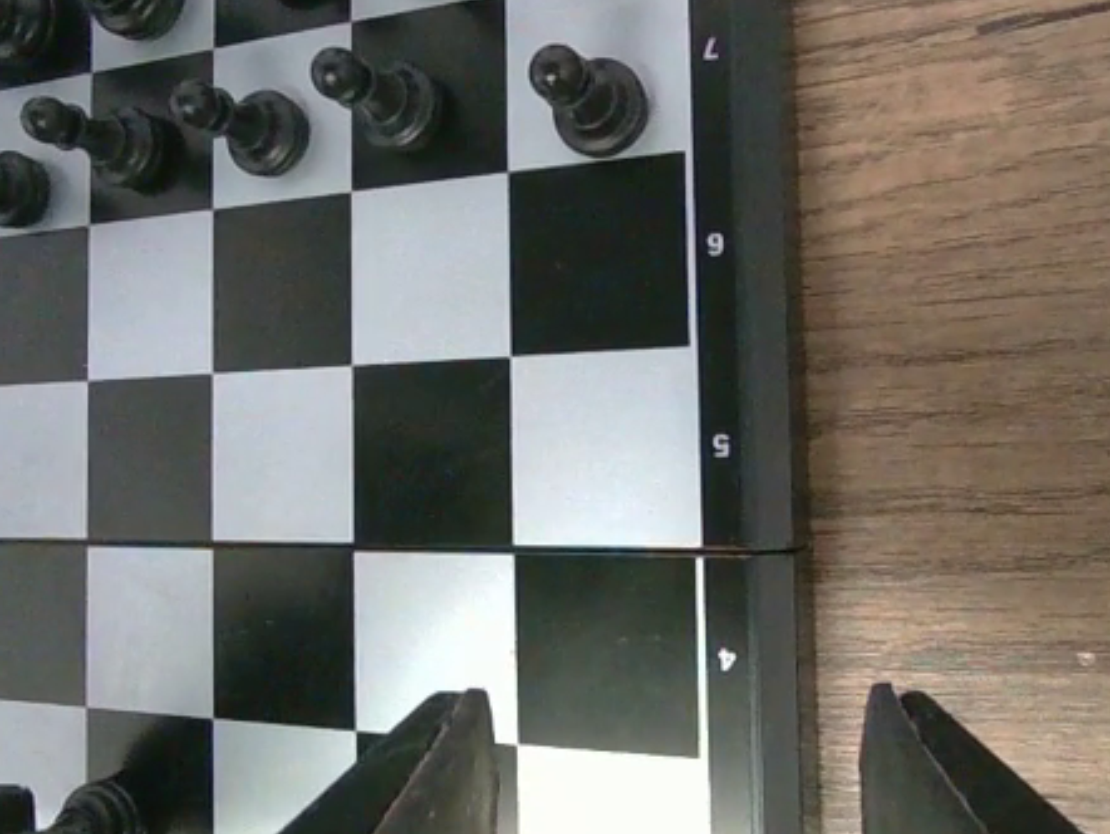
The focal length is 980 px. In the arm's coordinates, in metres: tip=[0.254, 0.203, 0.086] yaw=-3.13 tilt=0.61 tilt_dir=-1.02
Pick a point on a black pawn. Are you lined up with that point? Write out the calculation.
Black pawn: pixel (596, 96)
Going straight down, the gripper lands at: (805, 649)
Offset right in the image ~ -0.029 m
Offset up in the image ~ 0.085 m
Image right, in the arm's axes = (cos(yaw), sin(yaw)) = (cos(-3.13), sin(-3.13)) = (-1.000, -0.012)
Image up, in the arm's axes = (-sin(yaw), cos(yaw)) = (0.012, -1.000)
Move = offset right * image right + offset up * image up = -0.029 * (-1.000, -0.012) + 0.085 * (0.012, -1.000) = (0.030, -0.085) m
Goal = tip + move = (0.254, 0.203) + (0.030, -0.085) = (0.284, 0.118) m
Distance to move = sqrt(0.030**2 + (-0.085)**2) = 0.090 m
Lined up (within 0.02 m)? 0.090 >= 0.02, so no
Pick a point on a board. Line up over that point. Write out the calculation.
Board: pixel (244, 460)
Going straight down, the gripper lands at: (805, 649)
Offset right in the image ~ -0.105 m
Offset up in the image ~ 0.029 m
Image right, in the arm's axes = (cos(yaw), sin(yaw)) = (cos(-3.13), sin(-3.13)) = (-1.000, -0.012)
Image up, in the arm's axes = (-sin(yaw), cos(yaw)) = (0.012, -1.000)
Move = offset right * image right + offset up * image up = -0.105 * (-1.000, -0.012) + 0.029 * (0.012, -1.000) = (0.105, -0.028) m
Goal = tip + move = (0.254, 0.203) + (0.105, -0.028) = (0.359, 0.175) m
Distance to move = sqrt(0.105**2 + (-0.028)**2) = 0.109 m
Lined up to begin with (within 0.02 m)? 0.109 >= 0.02, so no
